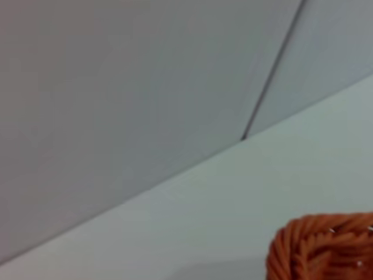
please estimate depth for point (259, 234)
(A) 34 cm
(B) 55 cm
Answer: A
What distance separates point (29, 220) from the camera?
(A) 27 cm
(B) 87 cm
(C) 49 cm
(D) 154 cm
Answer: A
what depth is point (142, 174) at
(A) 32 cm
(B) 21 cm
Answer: A
